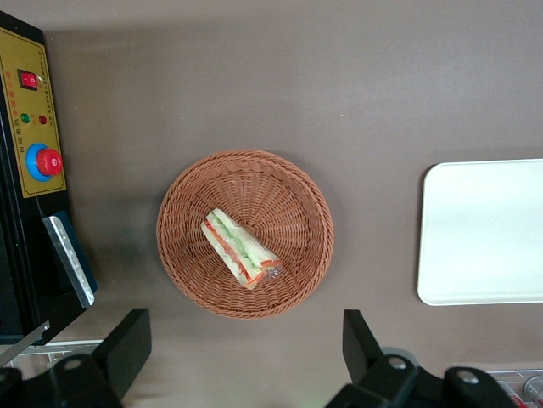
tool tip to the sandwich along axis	33.7 centimeters.
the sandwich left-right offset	3.6 centimeters to the left.
